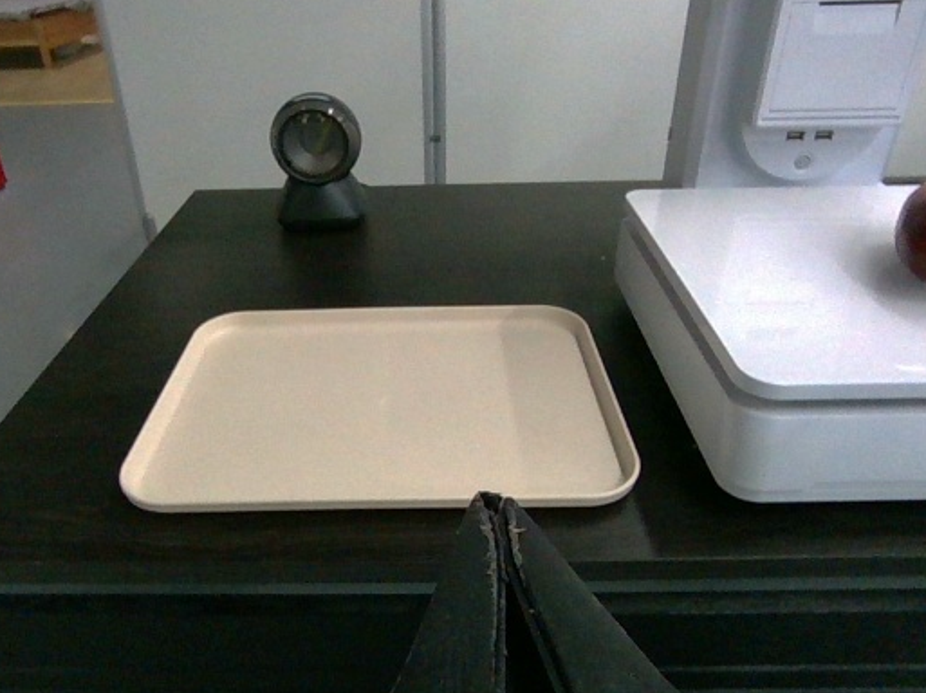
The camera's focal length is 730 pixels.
To bring the round barcode scanner to the scale at [820, 415], should the robot move it toward the left or the right side of the image?
Answer: Right
Which way must the scale at [820, 415] move to reach the beige tray at [407, 406], left or right?
Answer: Left
Does the round barcode scanner stay within the width that fits between gripper fingers opened to 0.033 m? True or false?
Answer: False
Relative to the photo, should the round barcode scanner be pushed down or up so it arrives at the scale at [820, 415]?
Answer: Down
The beige tray at [407, 406] doesn't move. Which direction in the frame, up or down, does the round barcode scanner have to travel to reach it?
Answer: Down
which direction in depth does the scale at [820, 415] travel to get to the round barcode scanner: farther from the camera or closer to it?
Answer: Farther
With the camera as the reference point, is the round barcode scanner closer or farther than the beige tray at [407, 406]?
Answer: Farther
